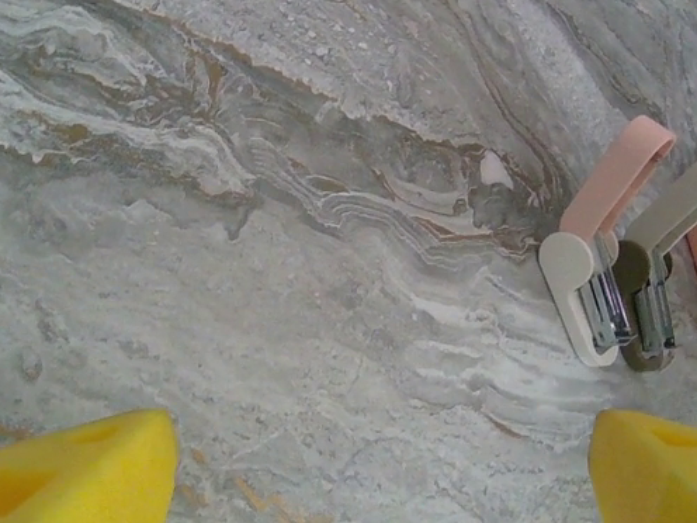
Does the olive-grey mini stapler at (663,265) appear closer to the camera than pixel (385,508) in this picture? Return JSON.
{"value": false}
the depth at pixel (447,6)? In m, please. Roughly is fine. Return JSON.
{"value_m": 0.26}
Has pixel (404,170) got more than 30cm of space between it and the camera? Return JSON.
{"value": false}
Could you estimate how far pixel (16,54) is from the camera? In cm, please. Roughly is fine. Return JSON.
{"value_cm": 15}
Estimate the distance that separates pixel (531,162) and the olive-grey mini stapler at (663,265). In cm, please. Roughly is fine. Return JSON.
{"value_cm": 8}
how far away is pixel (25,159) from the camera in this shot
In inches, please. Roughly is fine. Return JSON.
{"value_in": 6}
